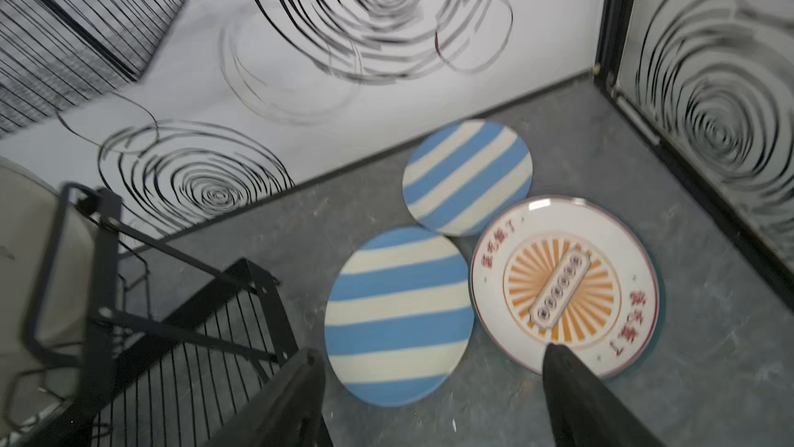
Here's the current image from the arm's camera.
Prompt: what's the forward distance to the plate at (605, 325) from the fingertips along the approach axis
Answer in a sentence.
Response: Moving straight along its axis, the tool tip reaches the level of the plate at (605, 325) after 16.9 cm.

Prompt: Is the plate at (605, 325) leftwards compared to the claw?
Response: Nope.

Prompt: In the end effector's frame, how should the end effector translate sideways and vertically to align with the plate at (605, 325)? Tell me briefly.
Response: Go 18.1 cm right and 18.0 cm down.

